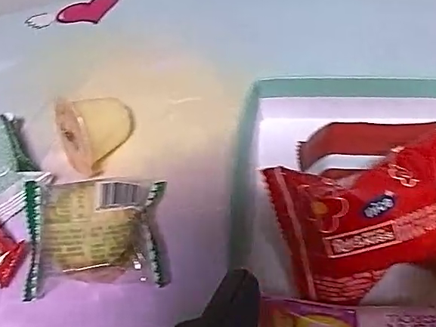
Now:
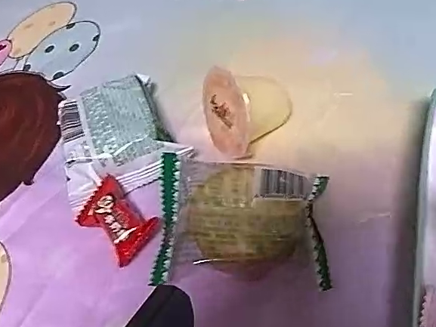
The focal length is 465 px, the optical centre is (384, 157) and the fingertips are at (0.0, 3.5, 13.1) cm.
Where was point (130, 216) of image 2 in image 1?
[3, 243]
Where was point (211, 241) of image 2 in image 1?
[63, 254]
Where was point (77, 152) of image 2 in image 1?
out of view
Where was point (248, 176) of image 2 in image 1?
[91, 192]
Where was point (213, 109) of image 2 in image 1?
[65, 134]
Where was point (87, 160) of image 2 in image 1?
out of view
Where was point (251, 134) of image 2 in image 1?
[94, 152]
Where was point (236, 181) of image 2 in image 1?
[82, 198]
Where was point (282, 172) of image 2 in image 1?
[119, 184]
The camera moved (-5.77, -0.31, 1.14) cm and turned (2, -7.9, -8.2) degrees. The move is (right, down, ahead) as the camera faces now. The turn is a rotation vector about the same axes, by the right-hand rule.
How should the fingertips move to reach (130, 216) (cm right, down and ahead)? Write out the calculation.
Match in image 1: (3, 243)
Lens distortion: too large to triangulate
Depth ≈ 18.8 cm
Right of the camera ≈ -11.6 cm
Down from the camera ≈ 2.7 cm
From the fingertips = (right, down, depth) - fingertips = (-11.6, 2.7, 18.8) - (0.0, 3.5, 13.1) = (-11.6, -0.8, 5.7) cm
Between the fingers? no
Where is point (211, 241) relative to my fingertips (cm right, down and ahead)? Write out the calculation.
Match in image 1: (63, 254)
Lens distortion: too large to triangulate
Depth ≈ 18.2 cm
Right of the camera ≈ -7.2 cm
Down from the camera ≈ 3.5 cm
From the fingertips = (right, down, depth) - fingertips = (-7.2, 3.5, 18.2) - (0.0, 3.5, 13.1) = (-7.2, 0.0, 5.1) cm
Between the fingers? no
